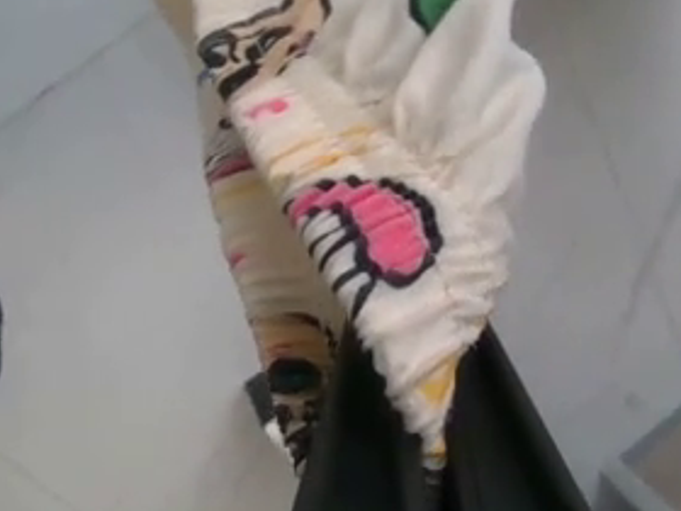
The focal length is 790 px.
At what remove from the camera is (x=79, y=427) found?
0.92 metres

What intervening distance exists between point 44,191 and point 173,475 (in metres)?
0.41

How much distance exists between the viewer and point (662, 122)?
3.384ft

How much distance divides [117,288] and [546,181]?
541 mm

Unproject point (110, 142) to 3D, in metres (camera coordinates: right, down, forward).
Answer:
(-0.232, -0.114, 0.808)

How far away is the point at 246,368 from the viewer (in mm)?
968

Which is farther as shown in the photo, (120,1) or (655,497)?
(655,497)

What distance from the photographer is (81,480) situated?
94.6cm

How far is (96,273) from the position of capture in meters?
0.85

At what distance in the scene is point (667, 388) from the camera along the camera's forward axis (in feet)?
4.13

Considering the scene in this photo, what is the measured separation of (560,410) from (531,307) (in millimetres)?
207

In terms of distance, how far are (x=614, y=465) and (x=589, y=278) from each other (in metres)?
0.39

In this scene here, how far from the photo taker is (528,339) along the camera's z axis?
111.4cm

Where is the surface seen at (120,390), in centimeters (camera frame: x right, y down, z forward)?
(-25.9, 15.9, 91.6)

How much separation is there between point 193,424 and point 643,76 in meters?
0.71

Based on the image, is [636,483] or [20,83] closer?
[20,83]

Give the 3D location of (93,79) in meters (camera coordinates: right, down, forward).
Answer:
(-0.239, -0.170, 0.778)

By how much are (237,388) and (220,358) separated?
5.0cm

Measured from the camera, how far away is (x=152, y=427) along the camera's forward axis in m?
0.95

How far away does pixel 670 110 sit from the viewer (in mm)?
1025

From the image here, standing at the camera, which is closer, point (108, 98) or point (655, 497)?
point (108, 98)
